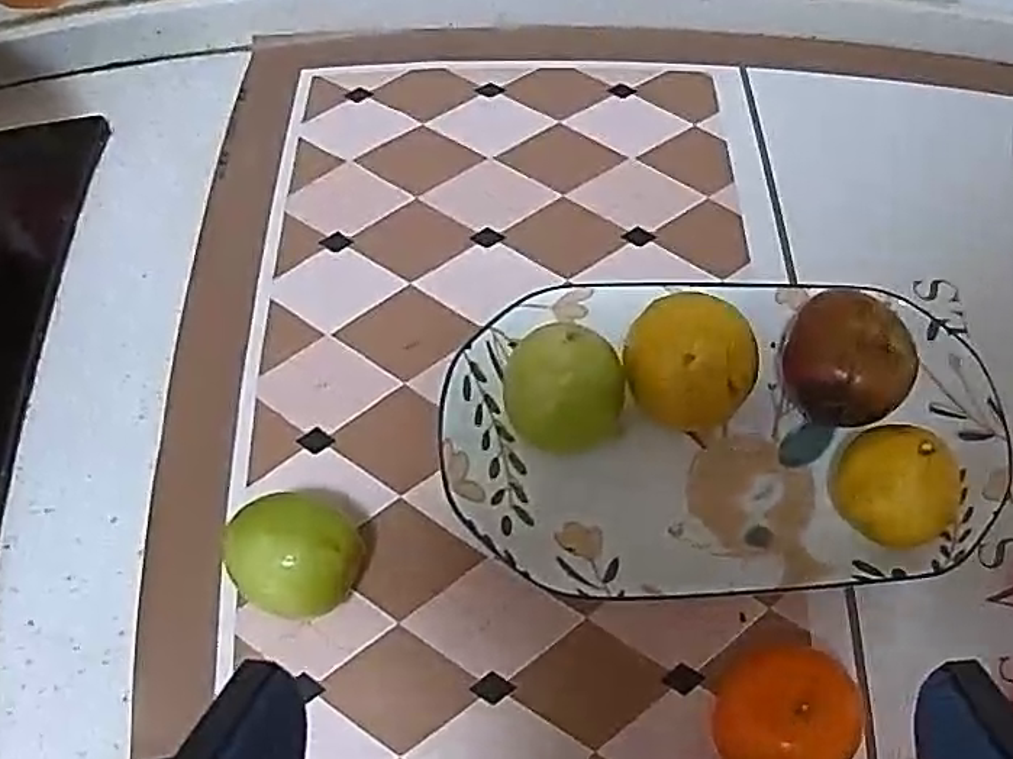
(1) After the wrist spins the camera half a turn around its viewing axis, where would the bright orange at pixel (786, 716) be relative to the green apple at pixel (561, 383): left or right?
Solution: left
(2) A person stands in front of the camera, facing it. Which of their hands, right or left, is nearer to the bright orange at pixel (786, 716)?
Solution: left
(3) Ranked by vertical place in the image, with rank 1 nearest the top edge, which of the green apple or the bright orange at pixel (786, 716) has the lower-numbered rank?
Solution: the green apple
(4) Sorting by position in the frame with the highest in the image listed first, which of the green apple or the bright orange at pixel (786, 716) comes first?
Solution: the green apple
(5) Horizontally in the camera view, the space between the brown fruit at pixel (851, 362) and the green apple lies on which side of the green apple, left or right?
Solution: right
